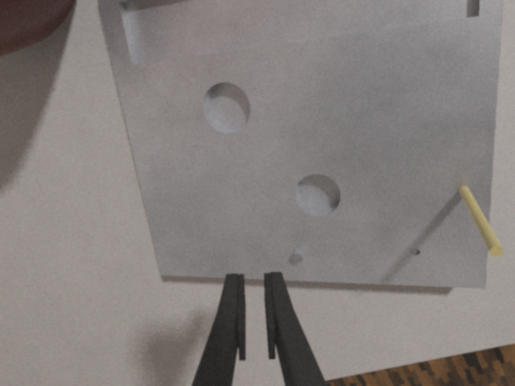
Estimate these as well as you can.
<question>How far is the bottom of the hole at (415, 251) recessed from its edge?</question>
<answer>around 3 millimeters</answer>
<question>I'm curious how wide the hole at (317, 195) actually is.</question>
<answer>around 25 millimeters</answer>
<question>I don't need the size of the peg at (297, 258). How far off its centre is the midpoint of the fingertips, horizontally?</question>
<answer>around 40 millimeters</answer>
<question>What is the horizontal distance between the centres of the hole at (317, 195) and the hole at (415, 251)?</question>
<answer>around 61 millimeters</answer>
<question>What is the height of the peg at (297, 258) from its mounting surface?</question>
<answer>around 8 millimeters</answer>
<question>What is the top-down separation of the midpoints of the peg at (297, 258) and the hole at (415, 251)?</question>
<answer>around 64 millimeters</answer>
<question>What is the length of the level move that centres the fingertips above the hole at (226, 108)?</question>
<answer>around 62 millimeters</answer>
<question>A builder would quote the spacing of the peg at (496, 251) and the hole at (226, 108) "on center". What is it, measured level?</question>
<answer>around 130 millimeters</answer>
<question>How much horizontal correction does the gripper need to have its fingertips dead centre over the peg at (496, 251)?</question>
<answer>around 80 millimeters</answer>
